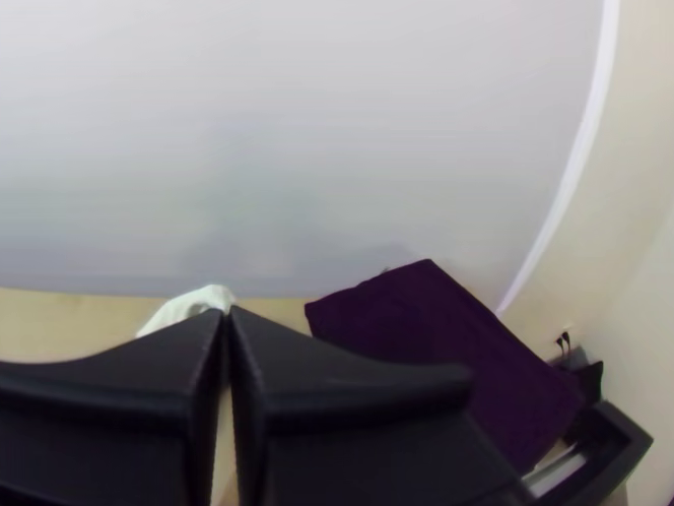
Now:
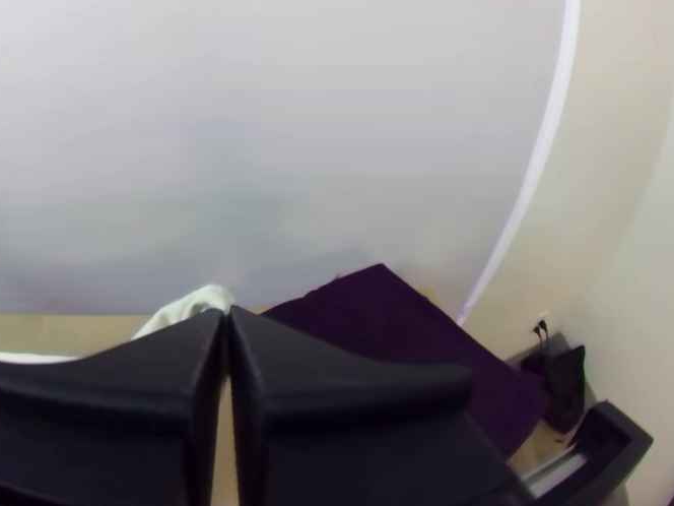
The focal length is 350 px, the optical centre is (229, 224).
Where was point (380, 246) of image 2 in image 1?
[422, 242]
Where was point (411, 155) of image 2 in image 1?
[459, 153]
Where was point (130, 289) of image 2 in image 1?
[168, 272]
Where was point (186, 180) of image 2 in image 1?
[237, 163]
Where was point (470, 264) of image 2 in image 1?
[504, 267]
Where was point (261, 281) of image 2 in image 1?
[303, 271]
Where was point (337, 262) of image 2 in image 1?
[379, 256]
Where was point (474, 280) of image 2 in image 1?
[506, 284]
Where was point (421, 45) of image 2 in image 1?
[474, 43]
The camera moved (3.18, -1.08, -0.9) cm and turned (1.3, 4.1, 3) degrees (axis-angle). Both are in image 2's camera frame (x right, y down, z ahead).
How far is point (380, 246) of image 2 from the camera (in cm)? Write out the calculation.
Same point in image 1: (422, 242)
Lens distortion: too large to triangulate
Estimated depth ~ 55.4 cm
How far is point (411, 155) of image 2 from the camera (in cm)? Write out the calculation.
Same point in image 1: (459, 153)
Lens distortion: too large to triangulate
Estimated depth ~ 45.7 cm
